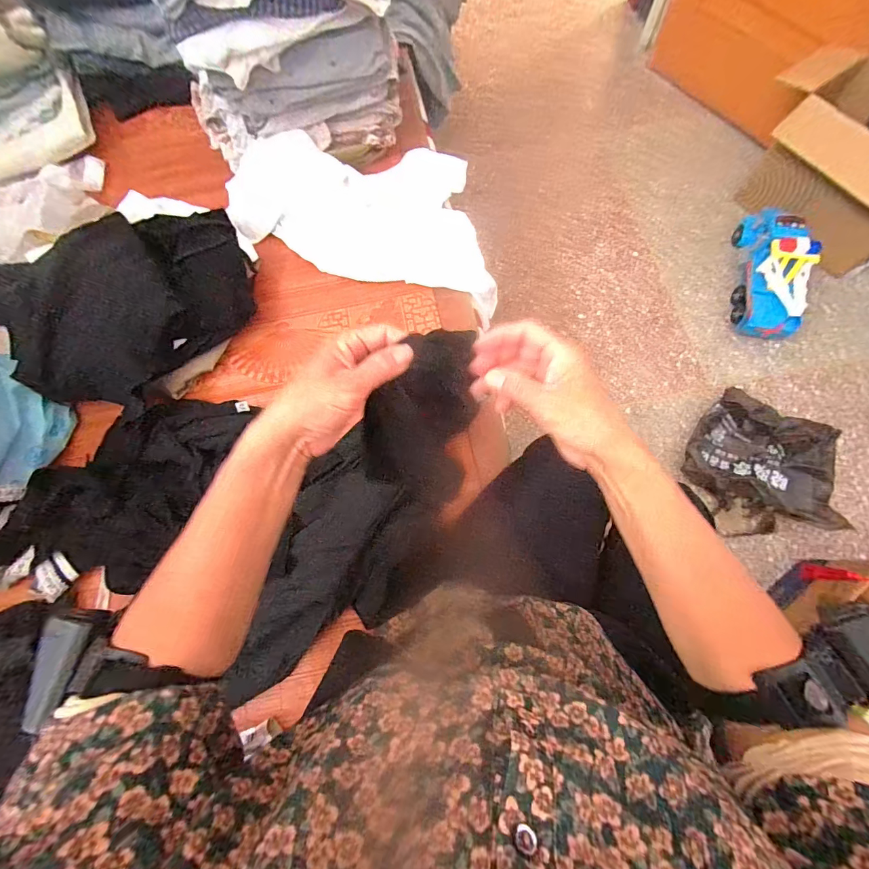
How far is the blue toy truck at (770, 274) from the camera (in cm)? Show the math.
Edge pixels: (776, 208), (776, 339)
True span ≈ 31.7 cm
Span in the image = 339 - 208 = 131 px
Focal length ≈ 390 px
Depth = focal length · true span / span in the image = 390 · 31.7 / 131 = 94.4 cm
